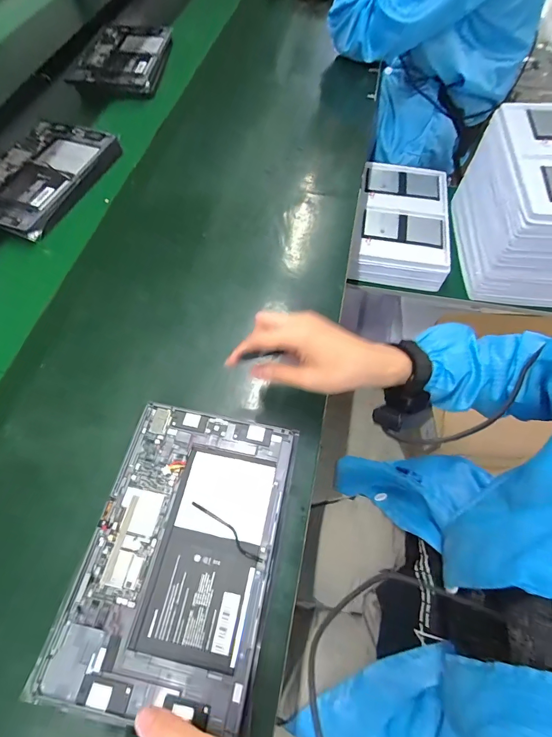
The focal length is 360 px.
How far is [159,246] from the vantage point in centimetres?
54.8

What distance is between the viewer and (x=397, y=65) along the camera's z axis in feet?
2.970

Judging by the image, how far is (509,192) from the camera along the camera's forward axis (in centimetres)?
69.5

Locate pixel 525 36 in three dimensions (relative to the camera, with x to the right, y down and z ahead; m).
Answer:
(0.531, -0.706, 0.770)

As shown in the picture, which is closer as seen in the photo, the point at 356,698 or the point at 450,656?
the point at 450,656

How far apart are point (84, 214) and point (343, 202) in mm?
423

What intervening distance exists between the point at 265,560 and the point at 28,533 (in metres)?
0.247

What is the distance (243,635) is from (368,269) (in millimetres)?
687

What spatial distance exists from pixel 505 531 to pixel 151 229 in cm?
58.1

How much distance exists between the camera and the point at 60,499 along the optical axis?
385 millimetres

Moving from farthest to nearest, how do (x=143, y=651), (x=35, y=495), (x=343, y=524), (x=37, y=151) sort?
1. (x=37, y=151)
2. (x=343, y=524)
3. (x=35, y=495)
4. (x=143, y=651)

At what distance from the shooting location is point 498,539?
1.008 feet

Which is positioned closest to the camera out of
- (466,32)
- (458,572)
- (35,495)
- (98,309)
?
(458,572)

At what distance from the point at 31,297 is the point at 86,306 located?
0.138 meters

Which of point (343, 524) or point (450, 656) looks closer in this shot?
point (450, 656)

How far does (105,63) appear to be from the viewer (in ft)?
2.562

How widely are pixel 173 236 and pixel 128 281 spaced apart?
0.342ft

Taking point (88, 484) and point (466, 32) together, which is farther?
point (466, 32)

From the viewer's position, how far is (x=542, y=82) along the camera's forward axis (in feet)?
3.994

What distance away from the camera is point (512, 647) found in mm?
290

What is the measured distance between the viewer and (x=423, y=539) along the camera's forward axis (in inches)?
18.44

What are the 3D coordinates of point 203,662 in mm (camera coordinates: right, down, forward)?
(-60, 243, 300)

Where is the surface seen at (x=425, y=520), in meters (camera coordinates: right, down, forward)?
(0.200, 0.203, 0.484)
